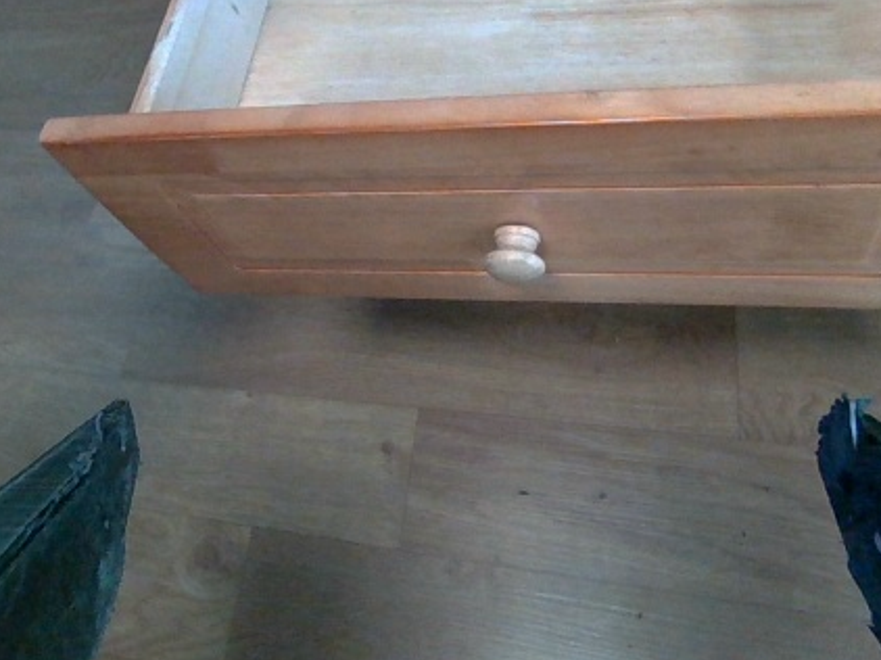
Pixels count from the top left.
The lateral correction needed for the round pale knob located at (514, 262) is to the right.
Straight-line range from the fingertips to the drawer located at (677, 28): 14.3 in.
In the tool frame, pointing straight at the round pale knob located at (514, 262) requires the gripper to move down.
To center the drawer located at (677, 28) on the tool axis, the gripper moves 5.2 in to the right and 1.9 in down.
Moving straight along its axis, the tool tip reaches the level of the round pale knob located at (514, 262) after 7.9 in.
